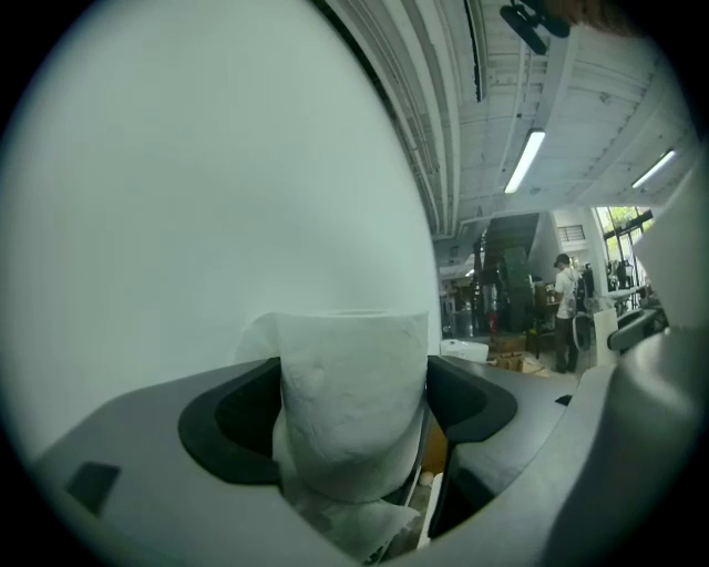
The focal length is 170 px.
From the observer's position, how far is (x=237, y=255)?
0.094 metres

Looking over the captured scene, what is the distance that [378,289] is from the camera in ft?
0.963

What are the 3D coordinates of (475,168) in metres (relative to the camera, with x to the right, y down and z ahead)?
(1.648, -1.558, 1.725)

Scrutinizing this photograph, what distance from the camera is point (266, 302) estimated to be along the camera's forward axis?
11.0cm

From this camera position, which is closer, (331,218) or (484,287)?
(331,218)

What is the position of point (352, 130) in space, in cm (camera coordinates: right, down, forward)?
(-0.5, -32.0, 27.8)

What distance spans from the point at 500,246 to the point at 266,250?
13.647 ft

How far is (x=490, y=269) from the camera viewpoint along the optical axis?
117.70 inches

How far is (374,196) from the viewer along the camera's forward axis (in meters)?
0.334

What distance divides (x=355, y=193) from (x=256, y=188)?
0.179 metres

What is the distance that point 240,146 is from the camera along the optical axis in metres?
0.092

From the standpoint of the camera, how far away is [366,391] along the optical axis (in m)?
0.081

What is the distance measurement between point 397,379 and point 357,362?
0.083 ft

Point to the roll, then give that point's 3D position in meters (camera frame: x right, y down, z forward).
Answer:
(352, 388), at (-0.001, 0.057, 0.081)

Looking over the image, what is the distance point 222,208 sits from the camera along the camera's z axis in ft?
0.278

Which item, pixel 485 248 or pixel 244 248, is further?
pixel 485 248

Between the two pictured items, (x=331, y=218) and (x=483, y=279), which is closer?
(x=331, y=218)

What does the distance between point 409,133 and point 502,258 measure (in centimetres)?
312.6
